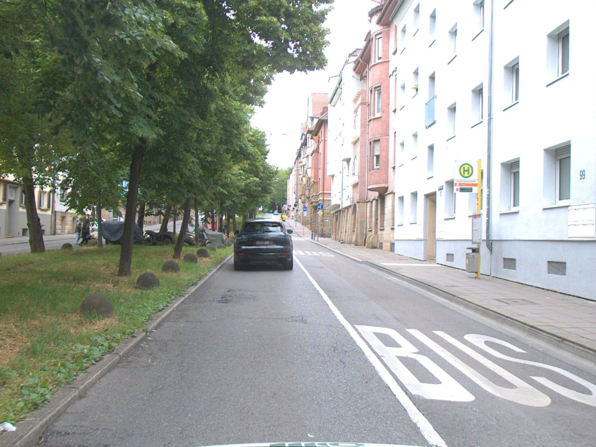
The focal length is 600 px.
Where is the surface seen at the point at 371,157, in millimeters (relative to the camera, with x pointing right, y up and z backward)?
(4739, 4086, -38818)

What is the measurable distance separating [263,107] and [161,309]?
17755 millimetres

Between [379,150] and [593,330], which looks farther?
[379,150]

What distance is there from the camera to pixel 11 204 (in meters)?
43.5

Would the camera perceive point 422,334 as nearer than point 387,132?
Yes

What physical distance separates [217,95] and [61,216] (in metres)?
40.3

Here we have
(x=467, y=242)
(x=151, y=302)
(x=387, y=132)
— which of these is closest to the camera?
(x=151, y=302)

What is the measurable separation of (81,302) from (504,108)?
1353 centimetres

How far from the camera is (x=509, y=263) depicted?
17.6 m

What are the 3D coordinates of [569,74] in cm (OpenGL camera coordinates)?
(628, 329, -1401)

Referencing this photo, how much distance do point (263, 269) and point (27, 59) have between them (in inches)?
407

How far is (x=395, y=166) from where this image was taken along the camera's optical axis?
115 feet

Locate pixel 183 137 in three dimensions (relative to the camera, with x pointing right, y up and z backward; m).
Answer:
(-2.78, 2.00, -14.61)

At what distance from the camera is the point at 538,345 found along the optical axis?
878cm

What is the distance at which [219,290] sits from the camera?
1391cm

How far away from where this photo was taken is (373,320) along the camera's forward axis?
10213 millimetres

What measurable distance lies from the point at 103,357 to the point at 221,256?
19374 mm

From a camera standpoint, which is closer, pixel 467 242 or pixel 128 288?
pixel 128 288

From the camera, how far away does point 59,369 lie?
5811 mm

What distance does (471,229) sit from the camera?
20530 millimetres

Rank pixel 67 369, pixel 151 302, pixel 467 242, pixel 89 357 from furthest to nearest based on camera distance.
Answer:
pixel 467 242
pixel 151 302
pixel 89 357
pixel 67 369

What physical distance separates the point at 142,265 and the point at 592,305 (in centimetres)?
1101

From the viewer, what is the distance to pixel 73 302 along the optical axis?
9.55 m
